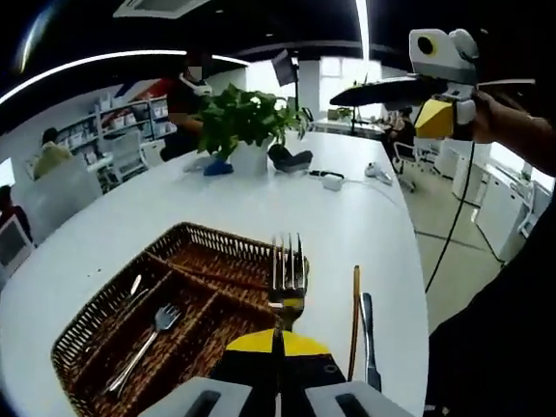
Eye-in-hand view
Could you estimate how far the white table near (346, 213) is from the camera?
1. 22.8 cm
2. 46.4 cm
2.
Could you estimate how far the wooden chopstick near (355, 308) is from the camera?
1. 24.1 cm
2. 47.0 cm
1.
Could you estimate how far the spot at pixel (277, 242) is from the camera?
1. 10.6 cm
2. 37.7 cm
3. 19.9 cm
2.
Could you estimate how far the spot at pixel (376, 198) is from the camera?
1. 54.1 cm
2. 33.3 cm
1.
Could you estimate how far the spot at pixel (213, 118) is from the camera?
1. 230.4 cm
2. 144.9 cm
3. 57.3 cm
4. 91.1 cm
3.
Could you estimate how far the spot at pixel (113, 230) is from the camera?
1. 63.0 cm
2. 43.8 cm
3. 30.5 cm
2.
